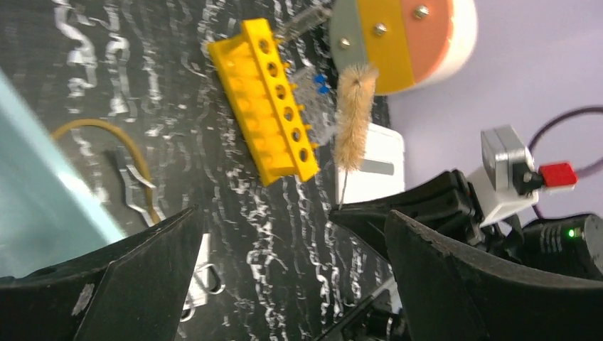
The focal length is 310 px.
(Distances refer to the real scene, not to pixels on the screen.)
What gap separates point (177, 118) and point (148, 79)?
0.189 ft

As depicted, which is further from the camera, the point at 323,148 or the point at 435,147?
the point at 435,147

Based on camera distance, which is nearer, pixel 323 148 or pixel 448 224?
pixel 448 224

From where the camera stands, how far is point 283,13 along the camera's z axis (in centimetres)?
56.8

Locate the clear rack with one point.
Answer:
[311, 104]

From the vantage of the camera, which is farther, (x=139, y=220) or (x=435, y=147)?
(x=435, y=147)

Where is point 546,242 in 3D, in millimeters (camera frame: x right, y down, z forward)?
(213, 58, 258)

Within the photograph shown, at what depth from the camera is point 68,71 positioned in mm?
327

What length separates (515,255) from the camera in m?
0.28

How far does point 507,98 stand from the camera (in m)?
0.69

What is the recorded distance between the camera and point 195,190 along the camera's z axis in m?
0.42

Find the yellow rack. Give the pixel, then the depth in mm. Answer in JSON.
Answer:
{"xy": [274, 106], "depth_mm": 419}

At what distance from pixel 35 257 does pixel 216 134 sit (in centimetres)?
25.2

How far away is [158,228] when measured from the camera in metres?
0.11

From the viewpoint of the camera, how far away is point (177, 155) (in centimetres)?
40.7

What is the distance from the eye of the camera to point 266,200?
20.26 inches

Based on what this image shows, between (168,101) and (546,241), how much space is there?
1.430 ft

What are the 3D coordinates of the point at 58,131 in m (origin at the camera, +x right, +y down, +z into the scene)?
(-0.248, -0.044, 0.316)

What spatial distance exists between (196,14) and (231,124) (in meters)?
0.16
